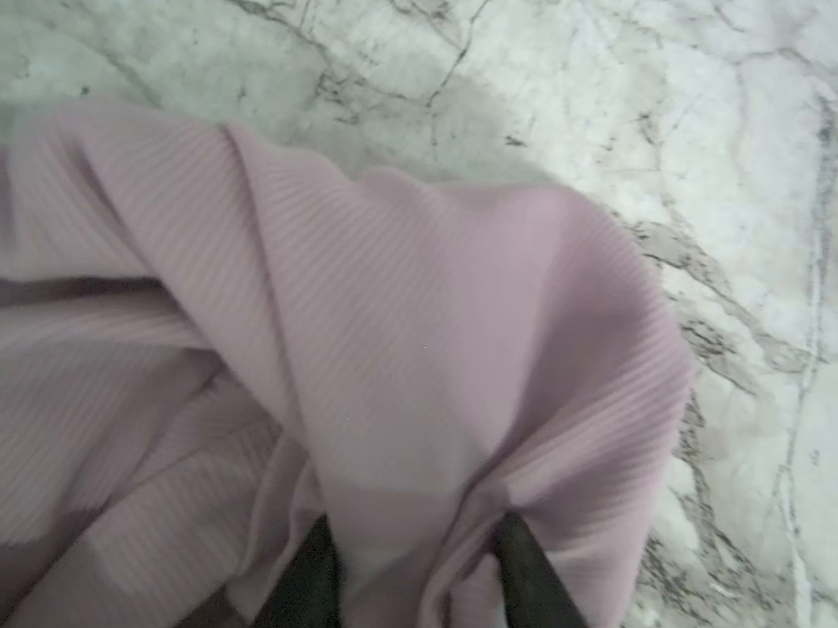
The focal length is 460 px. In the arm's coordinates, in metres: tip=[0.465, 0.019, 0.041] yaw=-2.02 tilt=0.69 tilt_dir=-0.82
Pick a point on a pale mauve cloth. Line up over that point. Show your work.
Pale mauve cloth: at (100, 346)
Going straight down, the gripper lands at: (410, 542)
Gap right in the image ~ -0.062 m
Gap up in the image ~ 0.036 m
Image right, in the arm's axes = (cos(yaw), sin(yaw)) = (cos(-2.02), sin(-2.02)) = (-0.434, -0.901)
Image up, in the arm's axes = (-sin(yaw), cos(yaw)) = (0.901, -0.434)
Move = gap right * image right + gap up * image up = -0.062 * (-0.434, -0.901) + 0.036 * (0.901, -0.434) = (0.059, 0.040) m
Goal = tip + move = (0.465, 0.019) + (0.059, 0.040) = (0.524, 0.059) m
Length of the move = sqrt(0.059**2 + 0.040**2) = 0.071 m
Already lined up (within 0.02 m)? 0.071 >= 0.02, so no
